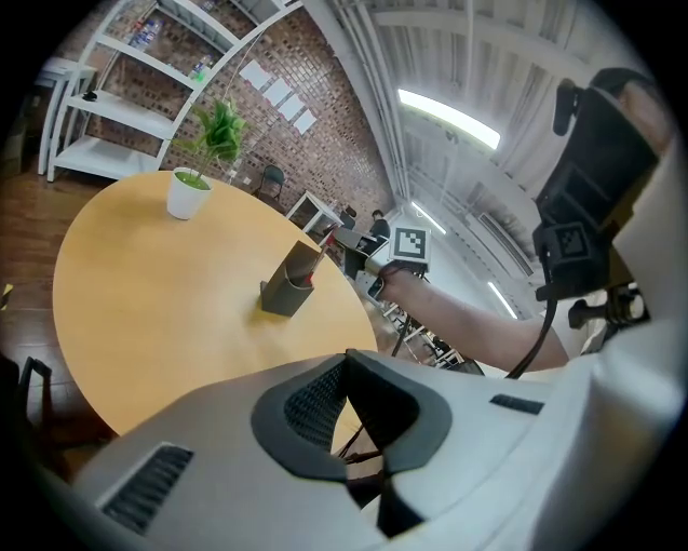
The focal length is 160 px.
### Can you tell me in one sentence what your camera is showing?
A round-ended wooden table holds a potted green plant and a dark grey holder that someone's arm is reaching toward with a gripper device, in a room with a brick wall and white shelves.

### What's the depth to the surface at (482, 182) (meters)? No need to be exact. Tell me briefly.
Approximately 1.6 m.

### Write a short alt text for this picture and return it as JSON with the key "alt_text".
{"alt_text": "Fisheye view of a light wooden table with a potted plant and a dark grey holder, in a room with a brick wall"}

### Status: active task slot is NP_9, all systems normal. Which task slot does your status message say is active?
The active task slot is NP_9.

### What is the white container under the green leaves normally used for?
Holding a growing plant.

### Which of the surface at (320, 226) and the surface at (265, 347) is at the front, depth-wise? Answer in a sentence.
That's the surface at (265, 347).

### Of the two, the dark grey pen holder at pixel (286, 285) and the surface at (417, 202), which is closest to the camera? Answer in a sentence.
The dark grey pen holder at pixel (286, 285) is nearer.

